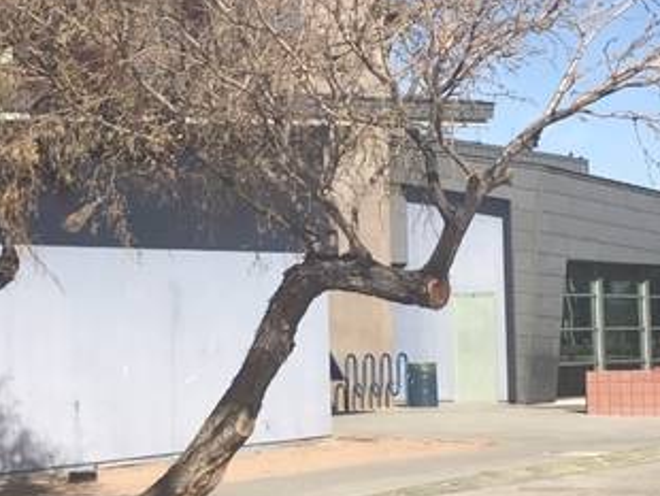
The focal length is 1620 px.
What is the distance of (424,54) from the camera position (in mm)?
9685

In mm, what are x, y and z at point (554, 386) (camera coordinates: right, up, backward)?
(5001, -3072, -36337)

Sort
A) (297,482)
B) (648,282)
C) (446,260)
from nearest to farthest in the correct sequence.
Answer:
1. (446,260)
2. (297,482)
3. (648,282)

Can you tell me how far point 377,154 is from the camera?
10887 mm

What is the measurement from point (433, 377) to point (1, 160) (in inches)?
912

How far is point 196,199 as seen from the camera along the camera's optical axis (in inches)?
715

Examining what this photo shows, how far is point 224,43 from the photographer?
33.9 ft

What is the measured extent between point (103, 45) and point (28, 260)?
8.47 m

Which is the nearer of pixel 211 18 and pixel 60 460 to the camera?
pixel 211 18

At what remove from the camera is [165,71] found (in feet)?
35.0

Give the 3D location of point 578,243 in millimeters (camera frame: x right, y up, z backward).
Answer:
(5741, 101, -37571)

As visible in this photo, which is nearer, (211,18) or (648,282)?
(211,18)

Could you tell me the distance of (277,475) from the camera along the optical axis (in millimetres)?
19006

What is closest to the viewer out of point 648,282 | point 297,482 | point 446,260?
point 446,260

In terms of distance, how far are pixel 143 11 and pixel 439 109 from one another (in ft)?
7.61

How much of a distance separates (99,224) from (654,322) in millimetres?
24935

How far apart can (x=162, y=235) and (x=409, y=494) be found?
5.82m

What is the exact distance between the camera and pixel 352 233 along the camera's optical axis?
32.1 feet

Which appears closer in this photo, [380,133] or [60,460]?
[380,133]

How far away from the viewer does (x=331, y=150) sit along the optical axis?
33.9ft

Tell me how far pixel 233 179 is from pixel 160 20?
1.17 metres

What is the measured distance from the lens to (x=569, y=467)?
19.6 meters

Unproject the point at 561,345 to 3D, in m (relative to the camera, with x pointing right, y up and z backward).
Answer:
(5.30, -2.24, -37.38)
